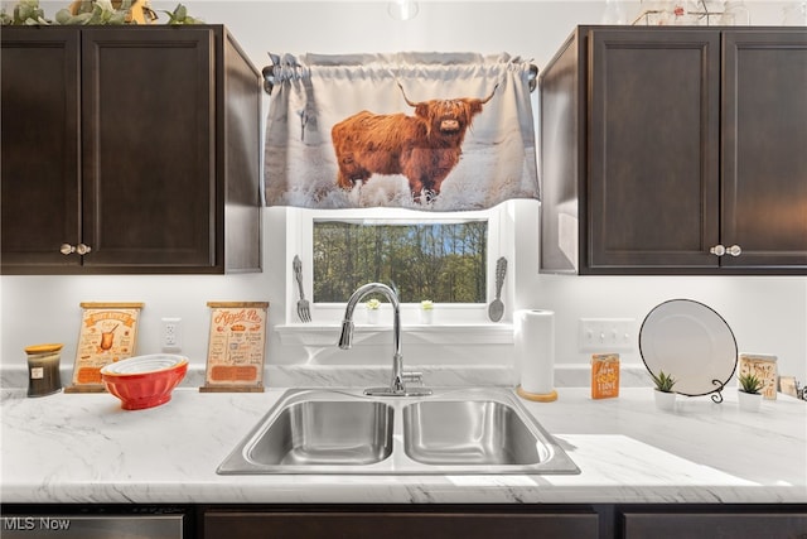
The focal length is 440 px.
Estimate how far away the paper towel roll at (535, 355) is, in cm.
151.1
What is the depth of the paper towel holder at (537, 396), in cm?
151.3
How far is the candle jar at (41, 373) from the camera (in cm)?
155.9
